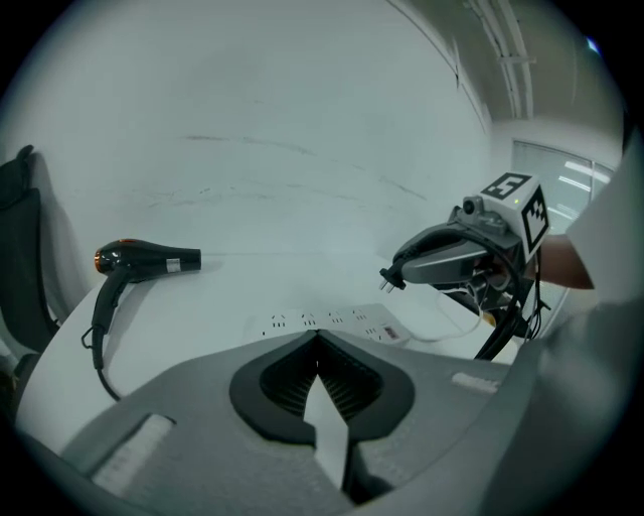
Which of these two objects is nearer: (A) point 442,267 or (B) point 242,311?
(A) point 442,267

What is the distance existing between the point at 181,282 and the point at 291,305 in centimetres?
23.7

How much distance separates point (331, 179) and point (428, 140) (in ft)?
1.958

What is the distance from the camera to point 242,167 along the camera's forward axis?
1.079ft

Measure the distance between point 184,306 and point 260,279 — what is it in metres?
0.160

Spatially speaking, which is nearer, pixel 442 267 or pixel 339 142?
pixel 442 267

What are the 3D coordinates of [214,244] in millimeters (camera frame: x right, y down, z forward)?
(-293, -33, 372)

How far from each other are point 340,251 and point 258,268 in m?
0.317

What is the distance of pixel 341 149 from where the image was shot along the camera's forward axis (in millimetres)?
415

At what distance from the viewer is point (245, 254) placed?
42.1 cm

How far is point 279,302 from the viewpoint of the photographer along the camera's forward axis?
0.879 feet

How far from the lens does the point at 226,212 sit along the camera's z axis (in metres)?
0.356

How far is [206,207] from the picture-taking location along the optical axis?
0.328 m

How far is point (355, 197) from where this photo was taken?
0.507m

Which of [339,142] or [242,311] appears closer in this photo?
[242,311]

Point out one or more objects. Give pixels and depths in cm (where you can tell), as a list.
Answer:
- black plug (388,281)
- white power strip (332,323): 21.5 cm

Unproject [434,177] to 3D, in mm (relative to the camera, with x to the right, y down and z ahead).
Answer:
(614, -425, 656)

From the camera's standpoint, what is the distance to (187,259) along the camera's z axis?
0.265 metres
